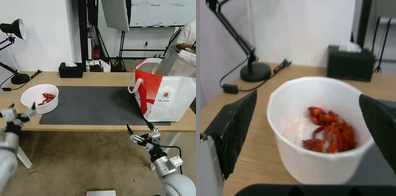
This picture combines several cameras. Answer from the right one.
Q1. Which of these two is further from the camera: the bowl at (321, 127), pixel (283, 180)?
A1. That would be the bowl at (321, 127).

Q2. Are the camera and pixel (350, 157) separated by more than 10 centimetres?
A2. Yes.

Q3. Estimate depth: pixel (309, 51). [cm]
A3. About 72.8 centimetres from the camera.

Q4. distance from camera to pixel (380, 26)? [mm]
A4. It's about 2513 millimetres away.

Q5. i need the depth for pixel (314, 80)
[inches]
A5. 15.0 inches from the camera.

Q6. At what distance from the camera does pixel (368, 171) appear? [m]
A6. Estimated at 0.283 metres.

